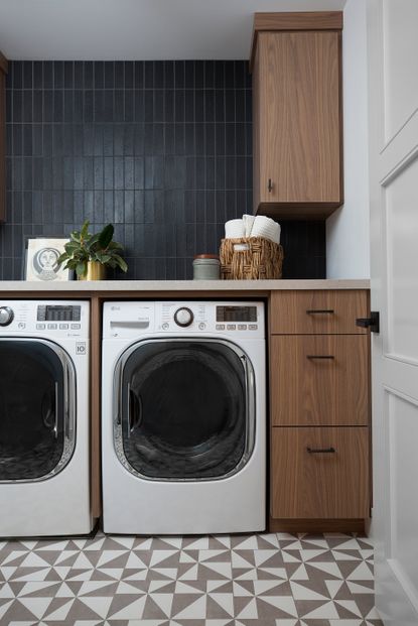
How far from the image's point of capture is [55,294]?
5.82 feet

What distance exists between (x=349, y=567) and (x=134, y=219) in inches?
72.0

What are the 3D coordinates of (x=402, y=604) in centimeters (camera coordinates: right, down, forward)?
(45, 68, 109)

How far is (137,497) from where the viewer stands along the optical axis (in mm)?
1755

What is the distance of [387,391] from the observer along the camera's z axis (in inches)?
47.3

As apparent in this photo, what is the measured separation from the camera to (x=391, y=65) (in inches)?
43.9

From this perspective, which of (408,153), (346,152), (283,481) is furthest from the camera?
(346,152)

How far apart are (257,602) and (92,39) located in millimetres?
2440

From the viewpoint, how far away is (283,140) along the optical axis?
2.13 meters

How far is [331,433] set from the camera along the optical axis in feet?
5.73

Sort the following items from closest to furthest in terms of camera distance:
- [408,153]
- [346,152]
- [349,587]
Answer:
[408,153] < [349,587] < [346,152]

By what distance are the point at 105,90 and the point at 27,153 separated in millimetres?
525

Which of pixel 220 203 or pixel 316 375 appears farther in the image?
pixel 220 203

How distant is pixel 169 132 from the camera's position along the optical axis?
2.46 meters

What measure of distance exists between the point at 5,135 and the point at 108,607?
2.23m

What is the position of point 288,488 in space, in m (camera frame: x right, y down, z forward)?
(0.30, 0.65, 1.75)

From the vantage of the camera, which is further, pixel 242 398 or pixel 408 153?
pixel 242 398

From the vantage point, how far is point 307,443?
175 cm

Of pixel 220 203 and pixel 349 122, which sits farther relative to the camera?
pixel 220 203

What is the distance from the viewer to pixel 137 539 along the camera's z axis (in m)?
1.77

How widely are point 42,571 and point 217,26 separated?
2338mm

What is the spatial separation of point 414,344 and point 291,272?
1477mm

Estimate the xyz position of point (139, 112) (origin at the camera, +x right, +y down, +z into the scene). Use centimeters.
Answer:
(-36, -105, 246)
